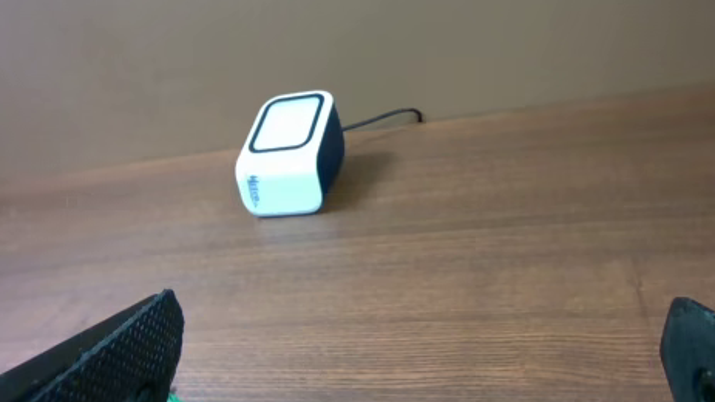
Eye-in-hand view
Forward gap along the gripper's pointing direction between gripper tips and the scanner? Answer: ~369 mm
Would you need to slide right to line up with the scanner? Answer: no
